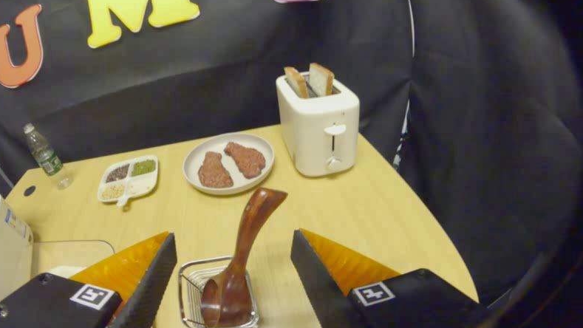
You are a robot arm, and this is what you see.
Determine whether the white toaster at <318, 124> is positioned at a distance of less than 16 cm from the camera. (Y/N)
N
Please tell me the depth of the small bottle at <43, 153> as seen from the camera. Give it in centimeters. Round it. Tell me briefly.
About 35 cm from the camera.
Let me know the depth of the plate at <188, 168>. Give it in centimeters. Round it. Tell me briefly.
Looks like 49 cm.
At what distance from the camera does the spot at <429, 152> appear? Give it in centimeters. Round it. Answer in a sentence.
I'd say 84 cm.
